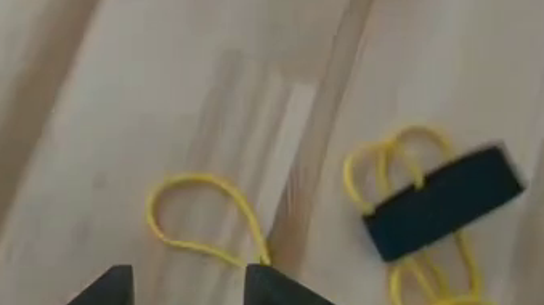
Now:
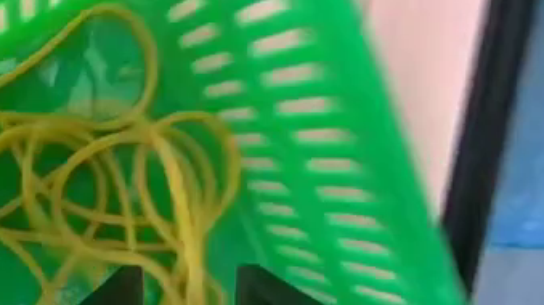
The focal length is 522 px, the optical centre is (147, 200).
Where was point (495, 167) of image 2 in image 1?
out of view
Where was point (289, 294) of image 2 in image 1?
on the gripper
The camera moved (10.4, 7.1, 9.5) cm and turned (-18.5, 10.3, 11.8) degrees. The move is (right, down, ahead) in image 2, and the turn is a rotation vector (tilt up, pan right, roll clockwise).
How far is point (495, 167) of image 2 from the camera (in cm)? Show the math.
Match in image 1: out of view, so can't triangulate
Estimated depth ≈ 17.7 cm
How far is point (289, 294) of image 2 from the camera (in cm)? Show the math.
Match in image 1: it moves with the camera, so can't triangulate
Estimated depth ≈ 9.0 cm
